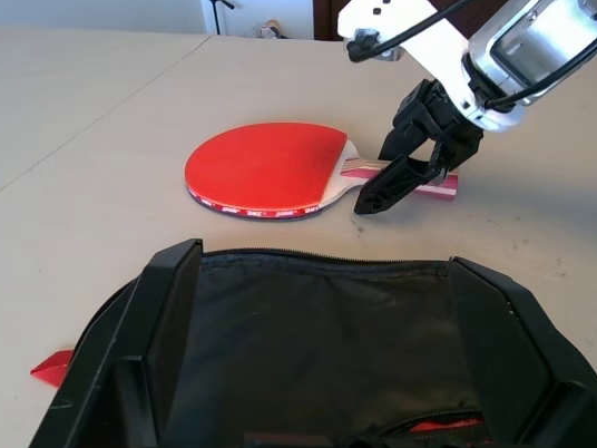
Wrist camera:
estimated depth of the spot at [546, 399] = 8.1 centimetres
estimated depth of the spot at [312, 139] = 44.5 centimetres
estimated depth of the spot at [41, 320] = 30.3 centimetres
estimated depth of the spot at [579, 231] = 34.0 centimetres
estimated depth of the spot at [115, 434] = 7.6 centimetres
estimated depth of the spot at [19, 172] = 45.9 centimetres
